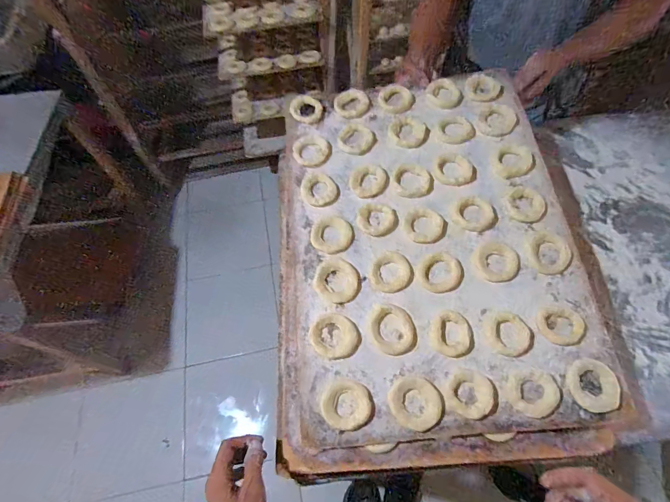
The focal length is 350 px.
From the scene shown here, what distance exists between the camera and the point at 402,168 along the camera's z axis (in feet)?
1.947

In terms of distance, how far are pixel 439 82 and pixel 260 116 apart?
1.189 m

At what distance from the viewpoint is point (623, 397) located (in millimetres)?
441

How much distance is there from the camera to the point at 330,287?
1.729 feet

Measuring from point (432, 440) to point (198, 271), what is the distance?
1.414m

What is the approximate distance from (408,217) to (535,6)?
658 mm

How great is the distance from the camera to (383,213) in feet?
1.855

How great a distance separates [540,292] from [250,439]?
436mm

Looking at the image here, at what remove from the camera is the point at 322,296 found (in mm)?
521

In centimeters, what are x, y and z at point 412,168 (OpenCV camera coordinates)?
(13.0, -13.9, 59.1)

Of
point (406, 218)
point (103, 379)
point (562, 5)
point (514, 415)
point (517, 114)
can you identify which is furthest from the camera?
point (103, 379)

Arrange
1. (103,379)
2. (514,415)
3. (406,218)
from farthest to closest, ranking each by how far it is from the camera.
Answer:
(103,379), (406,218), (514,415)

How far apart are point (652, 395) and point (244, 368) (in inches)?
52.24

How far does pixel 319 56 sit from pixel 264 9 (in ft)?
0.883

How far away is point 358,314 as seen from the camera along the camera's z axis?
0.512m

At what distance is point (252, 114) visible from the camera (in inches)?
65.57

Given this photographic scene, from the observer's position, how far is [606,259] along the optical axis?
2.050 feet

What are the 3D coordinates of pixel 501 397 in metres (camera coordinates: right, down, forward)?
(0.215, 0.189, 0.457)

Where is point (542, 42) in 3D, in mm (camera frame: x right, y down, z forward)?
(492, -494, 836)

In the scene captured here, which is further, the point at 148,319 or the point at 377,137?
the point at 148,319

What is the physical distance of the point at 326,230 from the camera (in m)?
0.567

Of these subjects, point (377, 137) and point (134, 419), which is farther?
point (134, 419)

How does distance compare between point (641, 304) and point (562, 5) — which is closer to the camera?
point (641, 304)
